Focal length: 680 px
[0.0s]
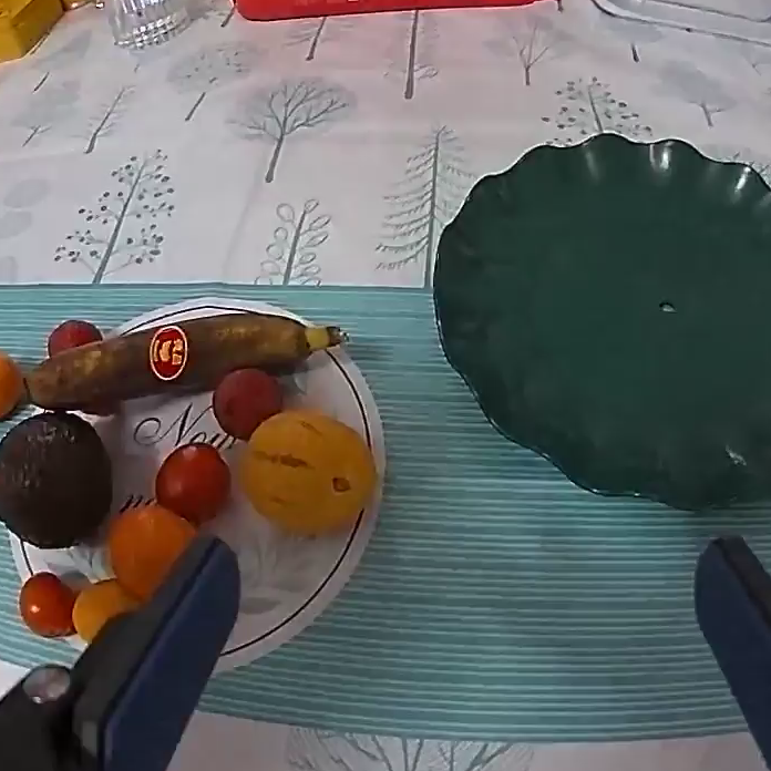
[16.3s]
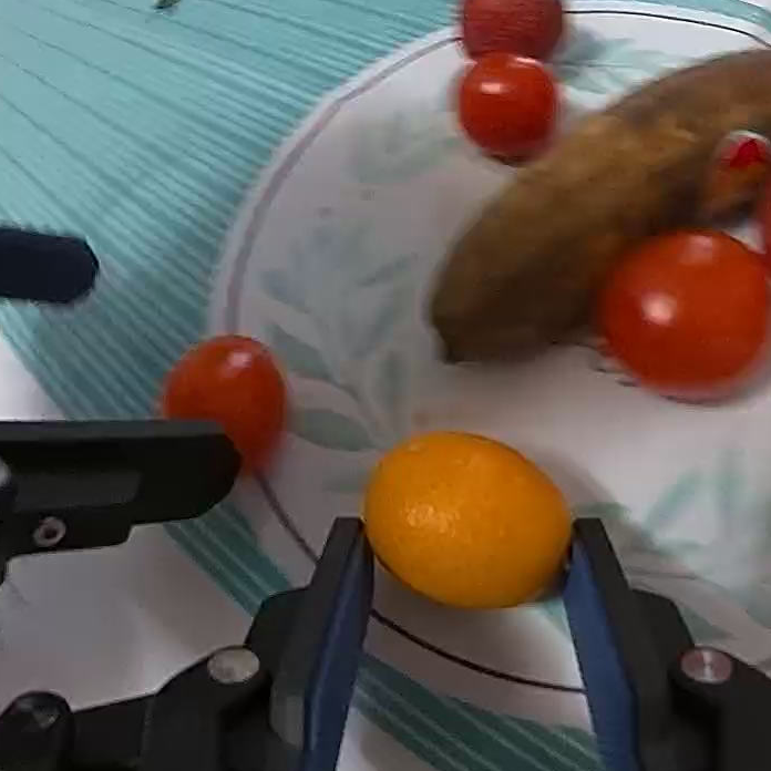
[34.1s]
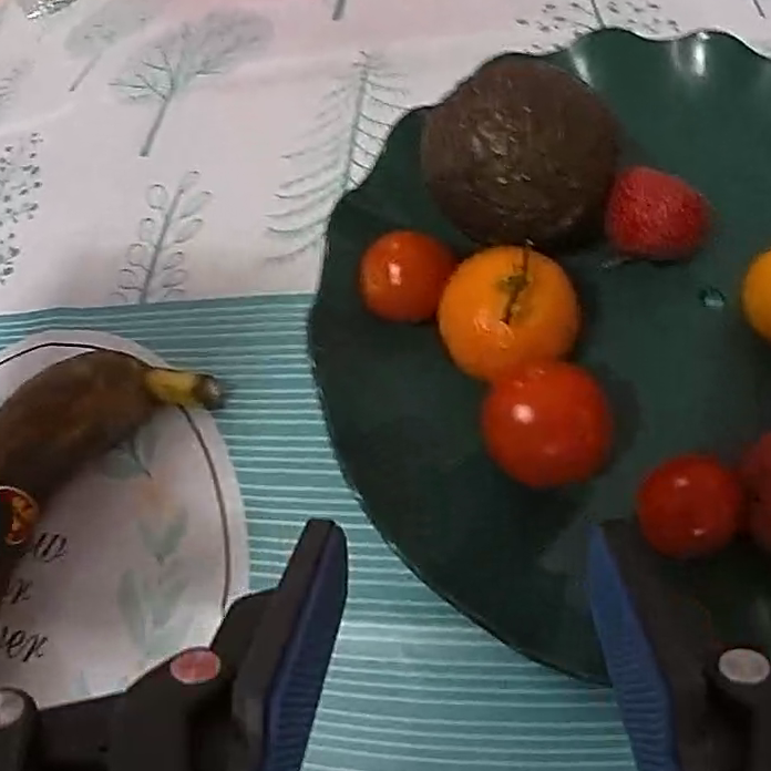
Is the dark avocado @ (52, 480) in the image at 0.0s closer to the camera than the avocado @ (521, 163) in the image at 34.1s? no
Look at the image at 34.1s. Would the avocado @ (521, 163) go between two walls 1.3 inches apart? no
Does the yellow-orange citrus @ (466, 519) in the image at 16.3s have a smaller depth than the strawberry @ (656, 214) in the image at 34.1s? yes
